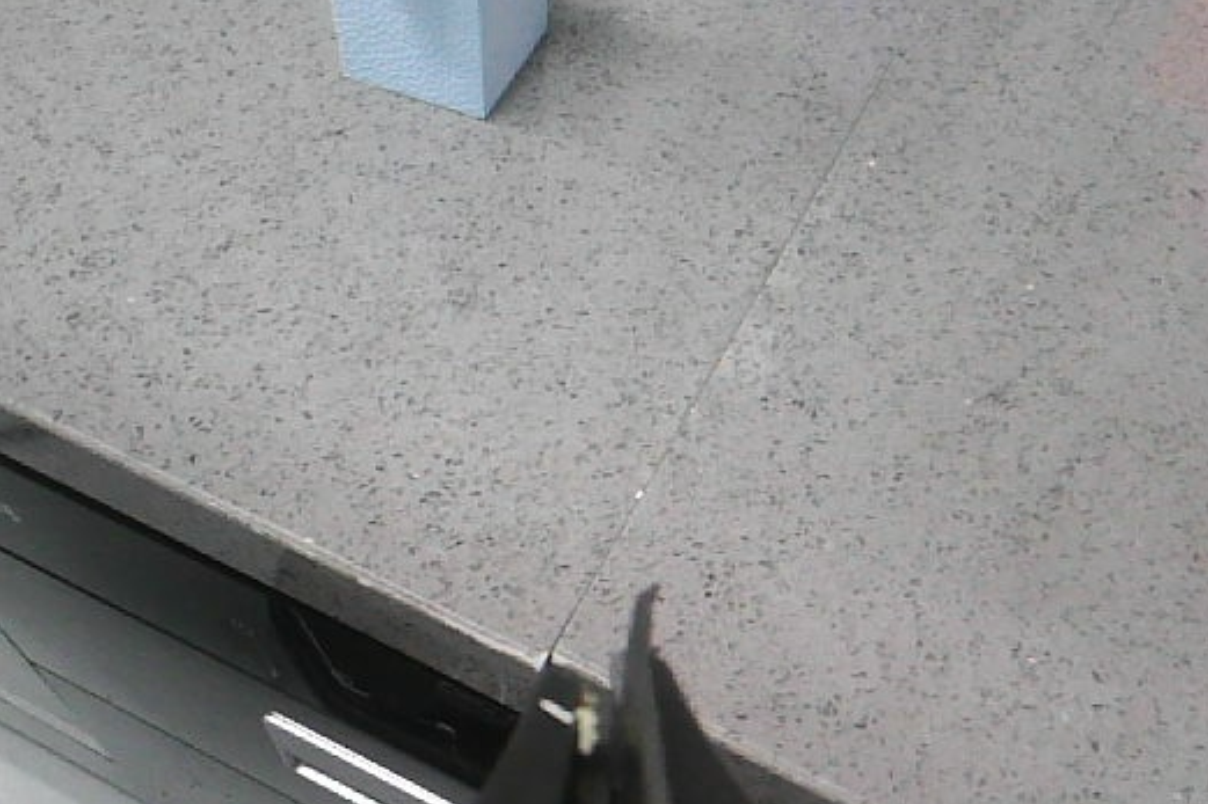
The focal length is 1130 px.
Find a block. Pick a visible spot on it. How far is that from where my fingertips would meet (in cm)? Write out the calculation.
Where the fingertips would meet: at (606, 754), depth: about 11.7 cm
Block: at (444, 40), depth: about 40.0 cm
Forward = object depth - fingertip depth = 40.0 - 11.7 = 28.3 cm
Right of the fingertips: about -5.5 cm
Down from the fingertips: about -17.4 cm
Straight-line distance = sqrt(forward^2 + right^2 + down^2) = sqrt(28.3^2 + (-5.5)^2 + (-17.4)^2) = 33.7 cm
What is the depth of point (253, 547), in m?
0.330
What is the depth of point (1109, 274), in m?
0.382
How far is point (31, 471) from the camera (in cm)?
40.8
